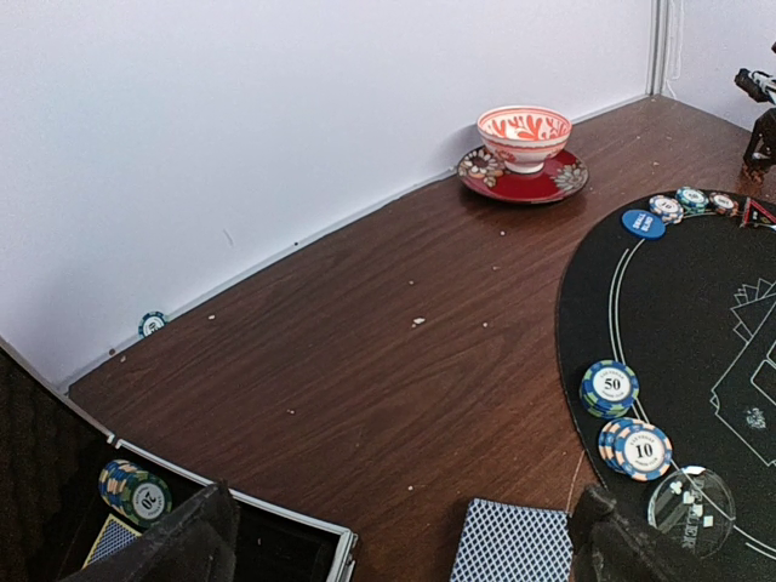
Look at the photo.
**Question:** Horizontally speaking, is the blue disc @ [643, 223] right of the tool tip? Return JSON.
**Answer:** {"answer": true}

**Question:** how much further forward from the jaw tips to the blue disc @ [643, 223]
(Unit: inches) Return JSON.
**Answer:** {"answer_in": 12.2}

